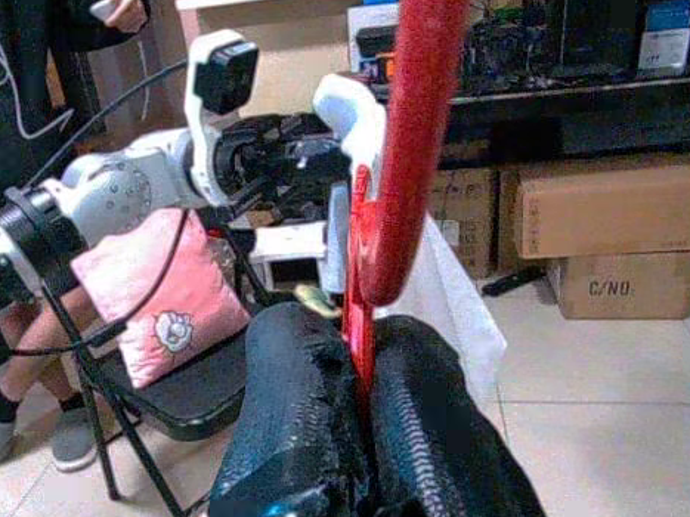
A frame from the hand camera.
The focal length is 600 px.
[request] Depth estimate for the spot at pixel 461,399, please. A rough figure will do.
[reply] 4 in
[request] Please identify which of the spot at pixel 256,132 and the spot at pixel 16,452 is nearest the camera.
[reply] the spot at pixel 256,132
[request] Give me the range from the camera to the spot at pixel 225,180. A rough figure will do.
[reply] 18 in
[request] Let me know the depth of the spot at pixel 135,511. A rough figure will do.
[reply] 45 in
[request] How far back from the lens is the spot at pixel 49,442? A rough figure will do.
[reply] 53 in
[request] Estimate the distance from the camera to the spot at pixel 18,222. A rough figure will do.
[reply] 16 in
